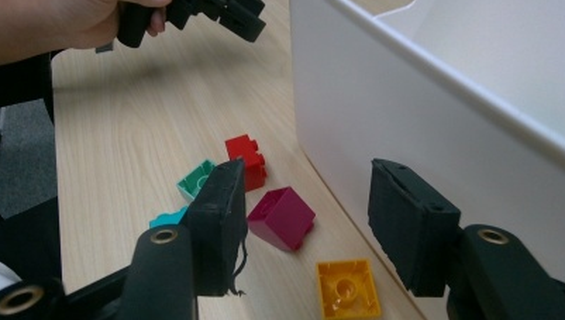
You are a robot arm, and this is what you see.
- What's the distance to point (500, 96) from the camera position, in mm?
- Approximately 253 mm
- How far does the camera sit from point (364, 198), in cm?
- Approximately 17.8 cm
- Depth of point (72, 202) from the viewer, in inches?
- Approximately 9.6 in
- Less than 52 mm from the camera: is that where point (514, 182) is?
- No
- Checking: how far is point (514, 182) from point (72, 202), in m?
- Approximately 0.284 m
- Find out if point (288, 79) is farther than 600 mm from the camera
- No
